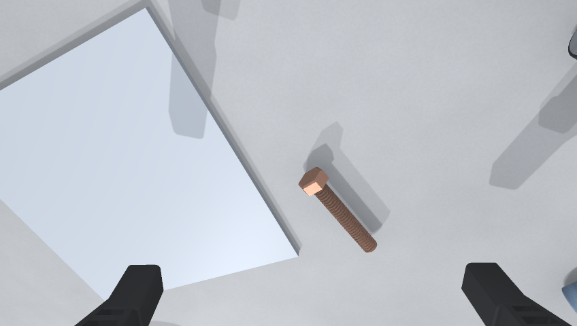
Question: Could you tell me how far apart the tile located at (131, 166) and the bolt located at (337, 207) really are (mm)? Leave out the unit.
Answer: 78

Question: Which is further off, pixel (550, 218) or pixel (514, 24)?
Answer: pixel (550, 218)

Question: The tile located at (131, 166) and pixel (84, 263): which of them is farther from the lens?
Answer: pixel (84, 263)

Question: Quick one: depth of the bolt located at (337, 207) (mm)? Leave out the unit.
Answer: 134

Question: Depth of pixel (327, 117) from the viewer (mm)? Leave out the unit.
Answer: 123

